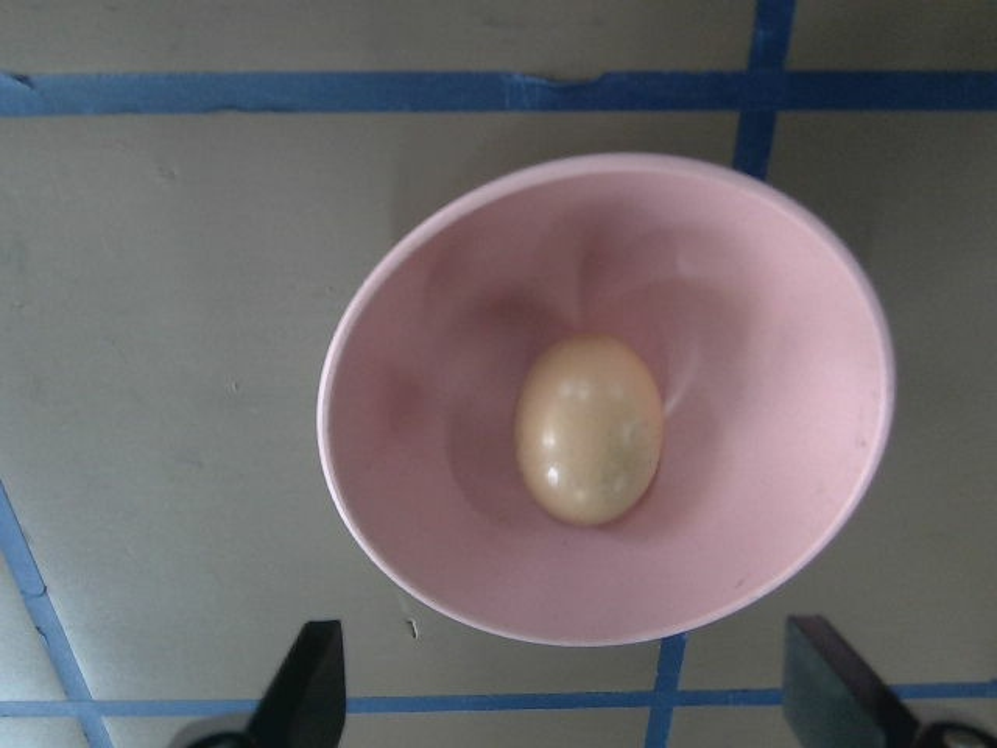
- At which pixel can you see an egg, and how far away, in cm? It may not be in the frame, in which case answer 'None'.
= (589, 429), 19.3 cm
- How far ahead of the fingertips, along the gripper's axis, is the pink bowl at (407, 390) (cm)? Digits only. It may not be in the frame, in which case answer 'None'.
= 4.4
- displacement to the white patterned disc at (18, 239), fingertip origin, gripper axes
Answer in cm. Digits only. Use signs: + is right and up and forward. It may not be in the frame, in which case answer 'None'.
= None
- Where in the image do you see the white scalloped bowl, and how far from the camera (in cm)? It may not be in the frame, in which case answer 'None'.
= None
